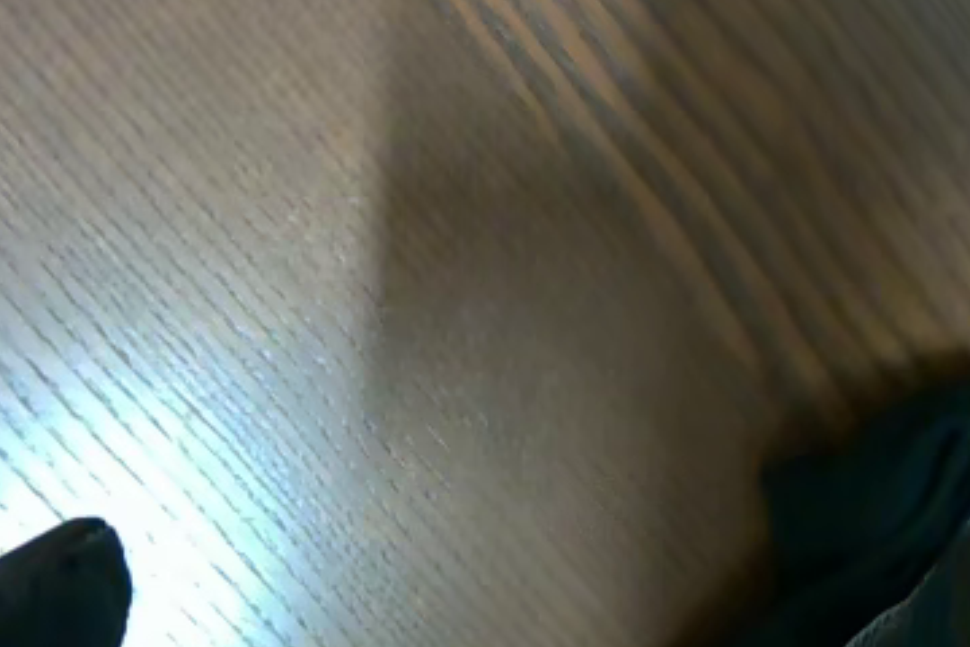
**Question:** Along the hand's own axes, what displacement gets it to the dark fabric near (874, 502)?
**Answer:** 8.7 centimeters right; 8.8 centimeters down; 10.7 centimeters forward.

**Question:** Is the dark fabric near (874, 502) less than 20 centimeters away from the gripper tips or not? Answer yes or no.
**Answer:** Yes.

